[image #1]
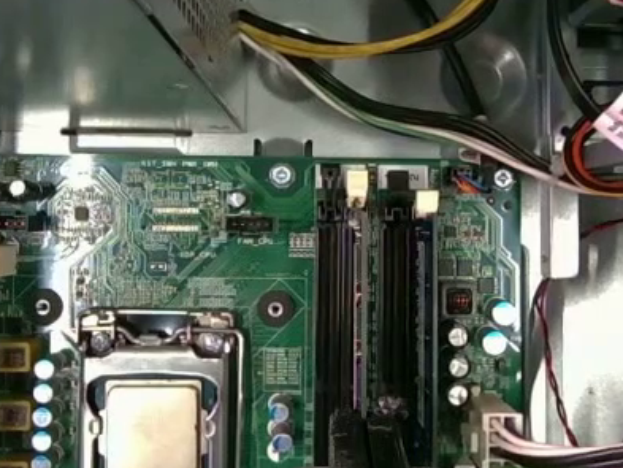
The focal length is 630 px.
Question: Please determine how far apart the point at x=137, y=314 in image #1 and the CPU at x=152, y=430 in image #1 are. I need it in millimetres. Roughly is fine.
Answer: 36 millimetres.

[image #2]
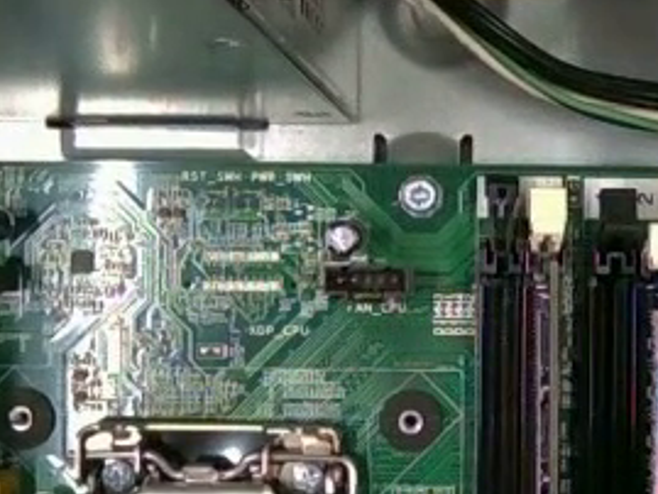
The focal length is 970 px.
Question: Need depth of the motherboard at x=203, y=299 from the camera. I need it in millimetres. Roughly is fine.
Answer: 194 millimetres.

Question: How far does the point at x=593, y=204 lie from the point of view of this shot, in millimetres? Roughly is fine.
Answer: 180 millimetres.

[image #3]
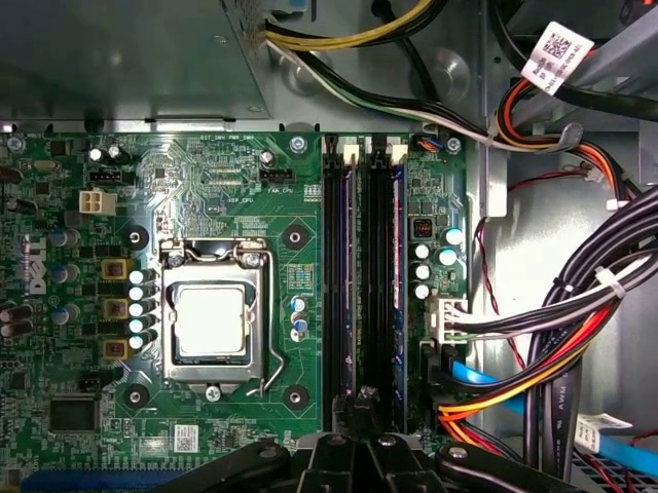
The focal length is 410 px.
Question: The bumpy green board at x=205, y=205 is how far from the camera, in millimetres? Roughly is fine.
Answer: 191 millimetres.

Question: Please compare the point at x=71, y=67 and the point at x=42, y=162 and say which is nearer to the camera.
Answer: The point at x=71, y=67.

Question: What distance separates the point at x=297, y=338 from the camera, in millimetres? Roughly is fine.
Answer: 191 millimetres.

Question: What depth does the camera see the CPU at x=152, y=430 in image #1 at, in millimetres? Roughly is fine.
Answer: 202 millimetres.

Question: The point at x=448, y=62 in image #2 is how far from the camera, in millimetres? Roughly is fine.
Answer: 196 millimetres.

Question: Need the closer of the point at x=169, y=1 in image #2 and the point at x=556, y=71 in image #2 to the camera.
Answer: The point at x=169, y=1 in image #2.

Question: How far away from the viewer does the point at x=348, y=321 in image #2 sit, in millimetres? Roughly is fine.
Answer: 190 millimetres.

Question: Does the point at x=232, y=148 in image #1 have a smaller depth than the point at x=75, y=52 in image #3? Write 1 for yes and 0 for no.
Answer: 0

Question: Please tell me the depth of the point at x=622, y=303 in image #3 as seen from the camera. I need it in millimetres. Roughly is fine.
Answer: 210 millimetres.

